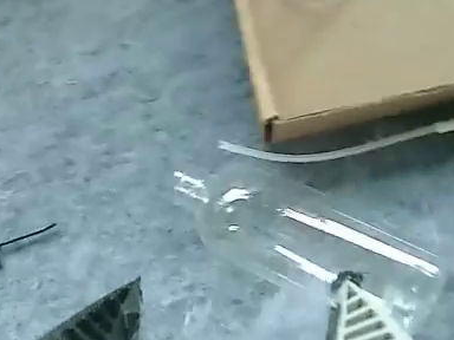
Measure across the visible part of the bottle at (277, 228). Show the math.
Actual size ~ 12.4 cm
Edges: (173, 176), (431, 305)
Size in the image = sqrt((431 - 173)**2 + (305 - 176)**2) = 288 px
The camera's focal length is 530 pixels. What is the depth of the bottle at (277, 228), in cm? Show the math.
Depth = focal length * actual size / size in the image = 530 * 12.4 / 288 = 22.8 cm
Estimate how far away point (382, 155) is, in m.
0.23
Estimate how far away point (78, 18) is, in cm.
26.8
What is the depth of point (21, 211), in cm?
26.8
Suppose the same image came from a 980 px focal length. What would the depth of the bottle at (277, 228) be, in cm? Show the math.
Depth = focal length * actual size / size in the image = 980 * 12.4 / 288 = 42.2 cm
